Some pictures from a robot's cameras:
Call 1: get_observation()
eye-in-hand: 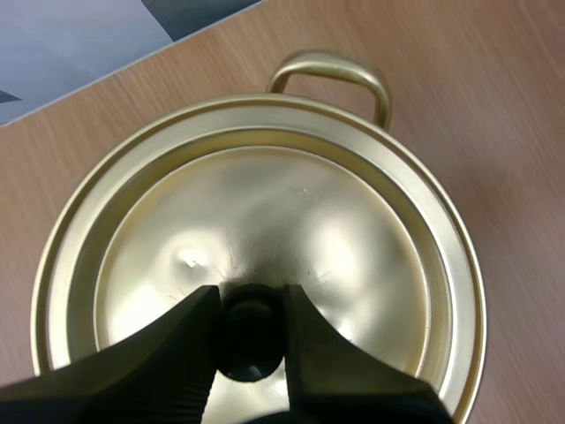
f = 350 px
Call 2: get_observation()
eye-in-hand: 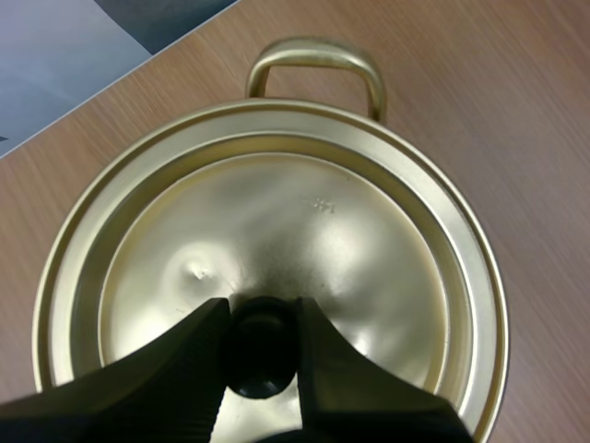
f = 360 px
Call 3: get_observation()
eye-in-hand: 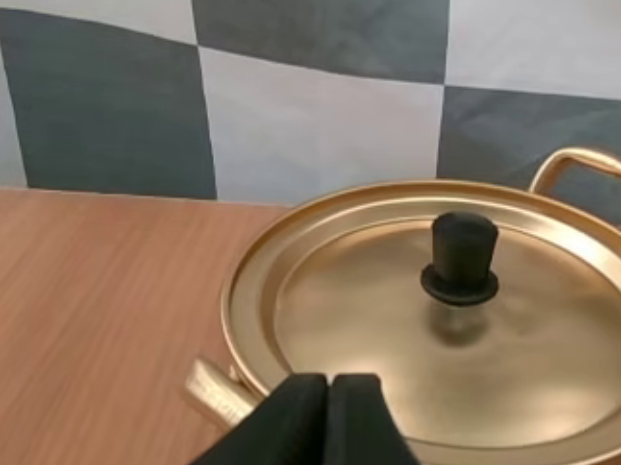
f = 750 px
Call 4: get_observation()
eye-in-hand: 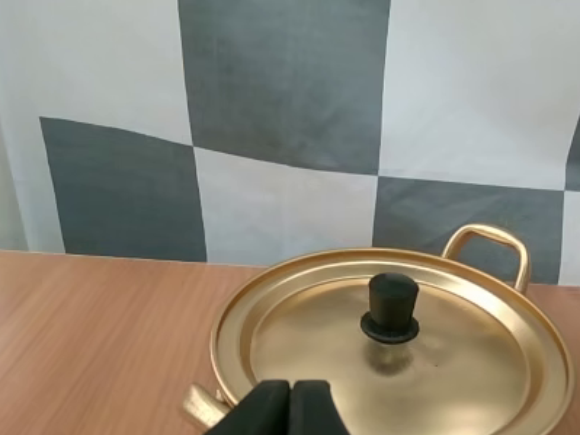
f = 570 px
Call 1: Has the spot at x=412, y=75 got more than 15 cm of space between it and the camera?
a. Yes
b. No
a.
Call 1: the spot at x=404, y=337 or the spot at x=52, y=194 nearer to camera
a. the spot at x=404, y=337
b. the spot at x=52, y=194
a.
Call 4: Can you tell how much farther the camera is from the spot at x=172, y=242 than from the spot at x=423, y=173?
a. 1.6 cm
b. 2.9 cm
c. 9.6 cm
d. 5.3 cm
c.
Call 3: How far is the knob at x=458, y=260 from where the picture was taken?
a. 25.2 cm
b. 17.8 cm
a.
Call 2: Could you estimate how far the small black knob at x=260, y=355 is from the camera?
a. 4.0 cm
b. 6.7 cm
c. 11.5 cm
c.
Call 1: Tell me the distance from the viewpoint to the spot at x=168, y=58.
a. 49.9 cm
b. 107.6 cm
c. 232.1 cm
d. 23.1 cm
d.
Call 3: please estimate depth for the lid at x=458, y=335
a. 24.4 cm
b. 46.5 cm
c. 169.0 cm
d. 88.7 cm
a.
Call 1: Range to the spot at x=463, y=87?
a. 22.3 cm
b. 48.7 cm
a.
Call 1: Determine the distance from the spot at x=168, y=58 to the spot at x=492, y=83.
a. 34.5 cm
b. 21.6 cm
b.
